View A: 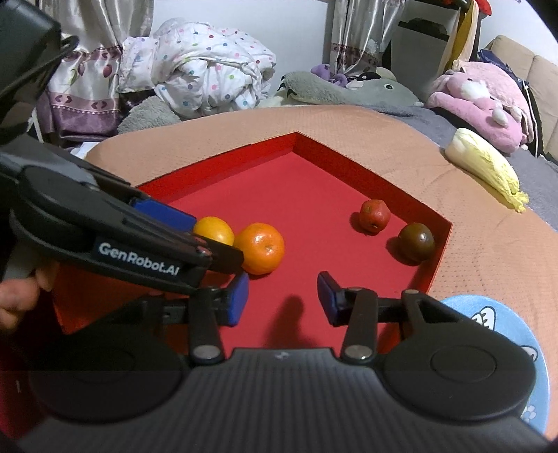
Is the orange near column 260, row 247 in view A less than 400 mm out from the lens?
yes

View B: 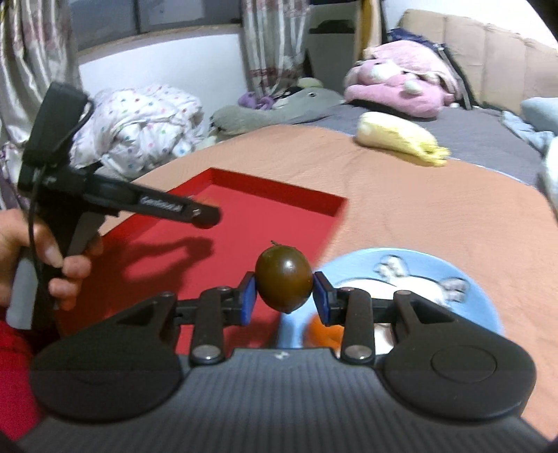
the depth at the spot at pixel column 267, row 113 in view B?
1083 mm

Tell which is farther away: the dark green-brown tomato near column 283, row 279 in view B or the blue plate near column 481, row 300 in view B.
the blue plate

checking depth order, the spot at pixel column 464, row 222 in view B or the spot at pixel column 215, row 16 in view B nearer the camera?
the spot at pixel column 464, row 222 in view B

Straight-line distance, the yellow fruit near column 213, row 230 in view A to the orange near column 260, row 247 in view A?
38 mm

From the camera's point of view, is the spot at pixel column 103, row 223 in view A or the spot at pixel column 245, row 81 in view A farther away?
the spot at pixel column 245, row 81 in view A

